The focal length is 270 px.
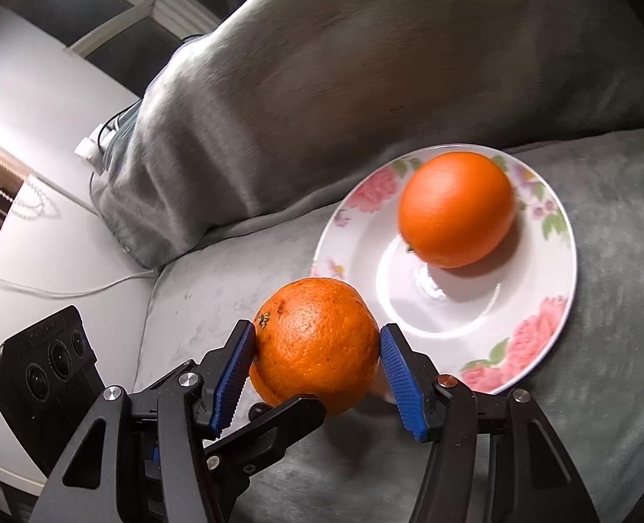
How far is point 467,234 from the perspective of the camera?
0.122m

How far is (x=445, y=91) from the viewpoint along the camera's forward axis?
0.146 m

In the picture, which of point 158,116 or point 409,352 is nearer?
point 409,352

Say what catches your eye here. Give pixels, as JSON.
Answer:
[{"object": "white table", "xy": [50, 201]}]

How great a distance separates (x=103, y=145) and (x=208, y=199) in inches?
7.51

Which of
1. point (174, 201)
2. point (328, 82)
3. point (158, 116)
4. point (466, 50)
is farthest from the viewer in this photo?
point (174, 201)

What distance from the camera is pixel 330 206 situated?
26.8 centimetres

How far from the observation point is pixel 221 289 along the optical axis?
12.84 inches

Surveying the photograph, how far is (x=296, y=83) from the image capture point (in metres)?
0.156

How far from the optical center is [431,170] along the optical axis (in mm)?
133

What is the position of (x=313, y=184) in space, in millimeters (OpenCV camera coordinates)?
(-8, -77, 263)

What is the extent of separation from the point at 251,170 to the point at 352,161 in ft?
0.313

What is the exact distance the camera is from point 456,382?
7.4 cm

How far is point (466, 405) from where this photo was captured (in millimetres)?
63

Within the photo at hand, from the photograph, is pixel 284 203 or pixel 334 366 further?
pixel 284 203

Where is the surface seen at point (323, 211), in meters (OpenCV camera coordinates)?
(0.002, -0.050, 0.267)

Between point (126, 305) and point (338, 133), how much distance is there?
516mm

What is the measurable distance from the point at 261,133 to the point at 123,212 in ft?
1.111
